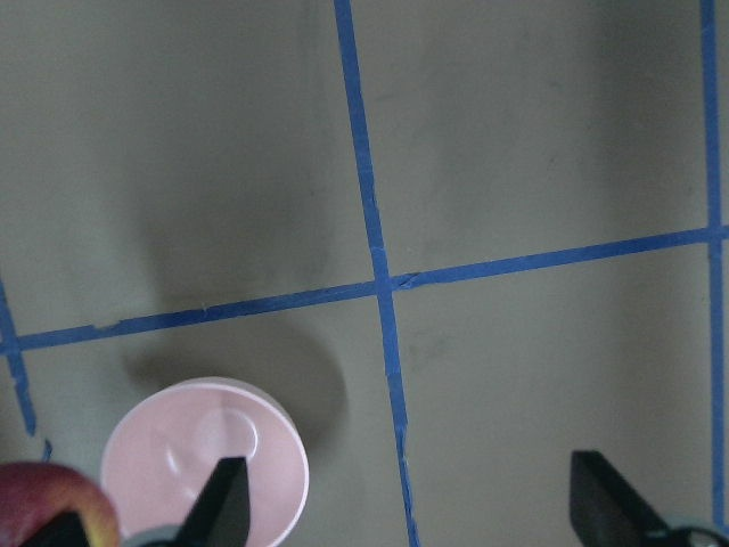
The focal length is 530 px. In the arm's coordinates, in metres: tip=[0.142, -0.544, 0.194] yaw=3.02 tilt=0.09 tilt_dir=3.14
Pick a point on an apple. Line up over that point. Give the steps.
Apple: at (39, 490)
Where the gripper would land: (360, 333)
Gap right in the image ≈ -0.150 m
Gap up in the image ≈ -0.040 m
Image right, in the arm's axes = (cos(yaw), sin(yaw)) = (cos(3.02), sin(3.02)) = (-0.993, 0.121)
Image up, in the arm's axes = (-sin(yaw), cos(yaw)) = (-0.121, -0.993)
Move = gap right × image right + gap up × image up = -0.150 × (-0.993, 0.121) + (-0.040) × (-0.121, -0.993) = (0.154, 0.022) m
New position = tip + move = (0.142, -0.544) + (0.154, 0.022) = (0.296, -0.522) m
Distance to move = √(0.154² + 0.022²) = 0.156 m
Already lined up (within 0.02 m)? 0.156 ≥ 0.02, so no
